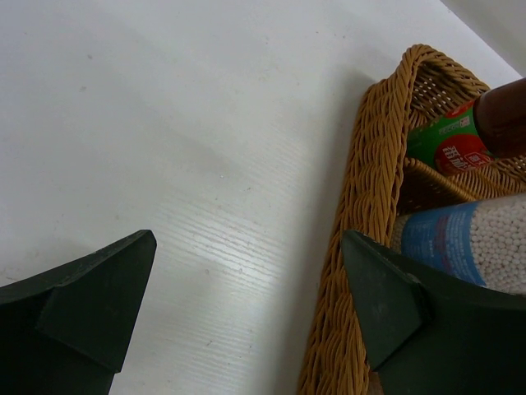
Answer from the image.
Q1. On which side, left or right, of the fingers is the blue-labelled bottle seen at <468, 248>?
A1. right

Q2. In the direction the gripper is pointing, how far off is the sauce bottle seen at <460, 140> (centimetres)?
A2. 10.6 centimetres

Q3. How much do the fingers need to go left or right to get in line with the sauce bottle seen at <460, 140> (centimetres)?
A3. right 15.9 centimetres

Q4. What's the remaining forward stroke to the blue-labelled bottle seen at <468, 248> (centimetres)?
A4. 1.6 centimetres

